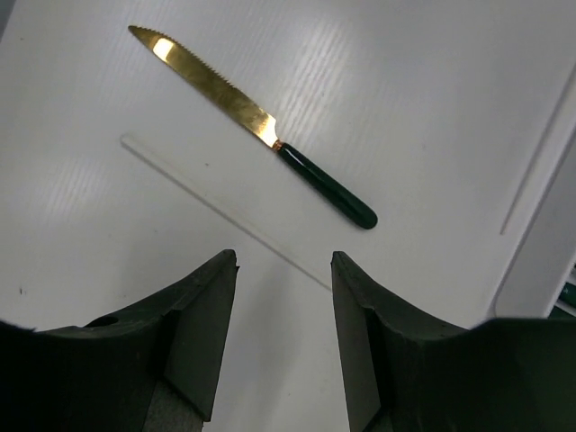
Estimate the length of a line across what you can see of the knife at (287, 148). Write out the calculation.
Actual span ≈ 19.0 cm
Opposite edges: (145, 28), (376, 223)
Span in pixels = sqrt((376 - 145)^2 + (223 - 28)^2) = 302 px
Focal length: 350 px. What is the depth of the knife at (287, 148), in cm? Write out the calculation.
Depth = focal length * actual span / span in pixels = 350 * 19.0 / 302 = 22.0 cm
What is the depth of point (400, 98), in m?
0.237
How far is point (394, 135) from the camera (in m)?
0.239
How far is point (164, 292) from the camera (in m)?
0.098
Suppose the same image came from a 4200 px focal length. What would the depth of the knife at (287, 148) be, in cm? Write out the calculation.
Depth = focal length * actual span / span in pixels = 4200 * 19.0 / 302 = 264.2 cm
